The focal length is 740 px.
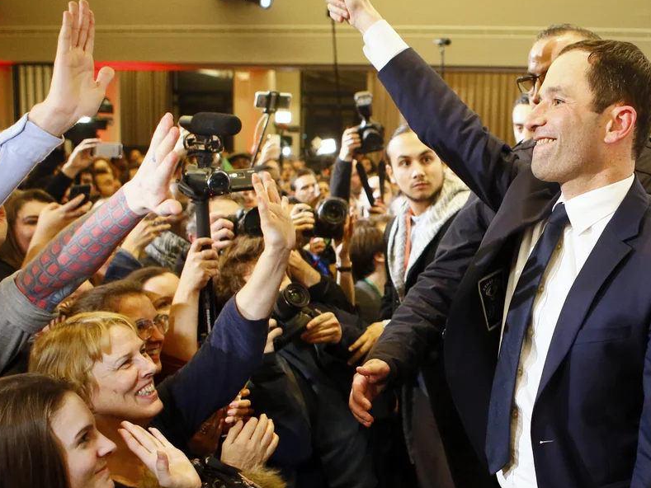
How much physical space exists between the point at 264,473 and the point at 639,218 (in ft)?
2.73

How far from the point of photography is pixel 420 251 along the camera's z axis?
219cm

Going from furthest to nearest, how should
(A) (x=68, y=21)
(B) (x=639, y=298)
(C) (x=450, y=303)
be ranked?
(C) (x=450, y=303), (A) (x=68, y=21), (B) (x=639, y=298)

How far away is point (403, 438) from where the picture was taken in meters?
2.35

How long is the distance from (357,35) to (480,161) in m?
6.80

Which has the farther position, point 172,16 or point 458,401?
point 172,16

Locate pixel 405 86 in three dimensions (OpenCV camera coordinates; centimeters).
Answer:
(15, -30, 139)

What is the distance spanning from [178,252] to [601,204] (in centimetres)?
196

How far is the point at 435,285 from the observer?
1.66m

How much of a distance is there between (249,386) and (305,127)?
1010cm

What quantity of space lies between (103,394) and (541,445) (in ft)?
2.68

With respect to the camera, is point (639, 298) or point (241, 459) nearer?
point (639, 298)

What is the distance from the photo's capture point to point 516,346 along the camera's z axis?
1.33 meters

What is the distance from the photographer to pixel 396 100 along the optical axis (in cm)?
141

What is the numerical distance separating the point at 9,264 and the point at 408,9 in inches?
244

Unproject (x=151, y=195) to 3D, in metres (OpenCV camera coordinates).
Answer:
(-0.33, -0.09, 1.41)

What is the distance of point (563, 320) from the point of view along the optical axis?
1.20 meters

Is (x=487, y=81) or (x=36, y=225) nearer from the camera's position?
(x=36, y=225)

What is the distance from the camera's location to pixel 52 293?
149 centimetres

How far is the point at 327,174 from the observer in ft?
21.4

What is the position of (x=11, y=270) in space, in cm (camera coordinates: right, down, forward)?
(-102, 9, 244)

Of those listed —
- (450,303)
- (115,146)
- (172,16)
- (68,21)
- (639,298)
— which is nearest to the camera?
(639,298)

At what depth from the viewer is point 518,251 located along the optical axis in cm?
142
